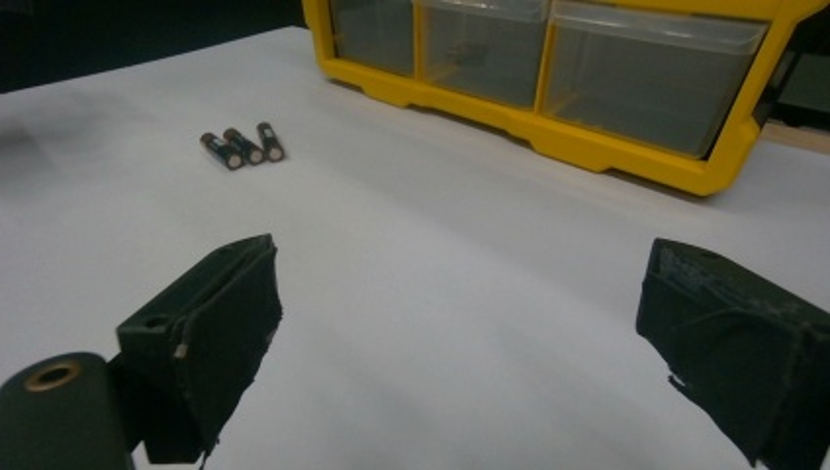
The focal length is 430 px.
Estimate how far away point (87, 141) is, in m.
0.365
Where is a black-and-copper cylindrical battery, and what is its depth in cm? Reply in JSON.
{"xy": [220, 149], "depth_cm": 32.5}
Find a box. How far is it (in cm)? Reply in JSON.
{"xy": [648, 67], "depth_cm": 26.1}
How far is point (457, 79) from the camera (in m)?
0.367
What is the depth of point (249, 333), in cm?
8.0
